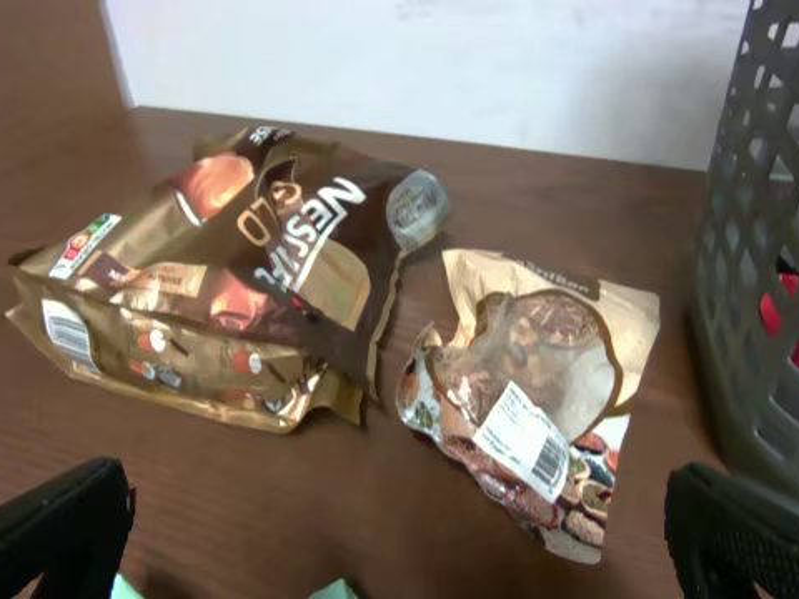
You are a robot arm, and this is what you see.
- the brown Nestle Gold bag at pixel (222, 273) lateral offset from jaws: 90mm to the left
- the brown Nestle Gold bag at pixel (222, 273) along-axis offset from the gripper tips: 185mm
